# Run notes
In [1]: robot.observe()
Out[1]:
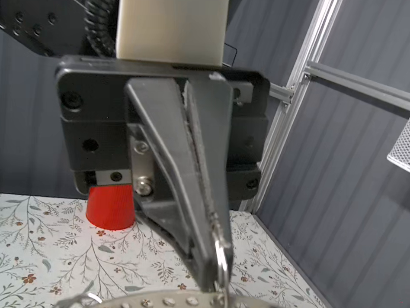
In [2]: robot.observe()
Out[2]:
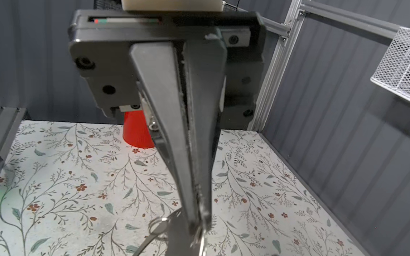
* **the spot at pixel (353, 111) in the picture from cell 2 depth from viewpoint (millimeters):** 608
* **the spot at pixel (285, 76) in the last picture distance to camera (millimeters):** 875
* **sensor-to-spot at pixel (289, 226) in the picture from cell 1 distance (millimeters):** 838
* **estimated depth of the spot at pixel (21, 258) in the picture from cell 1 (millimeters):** 525
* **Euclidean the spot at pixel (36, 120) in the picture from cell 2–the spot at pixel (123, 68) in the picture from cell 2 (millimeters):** 742
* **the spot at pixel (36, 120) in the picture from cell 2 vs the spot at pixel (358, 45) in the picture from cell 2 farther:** spot at pixel (36, 120) in the picture from cell 2
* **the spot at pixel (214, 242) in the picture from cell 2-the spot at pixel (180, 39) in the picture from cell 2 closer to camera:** spot at pixel (180, 39) in the picture from cell 2
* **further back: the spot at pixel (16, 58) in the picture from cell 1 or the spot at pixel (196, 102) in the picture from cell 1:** spot at pixel (16, 58) in the picture from cell 1
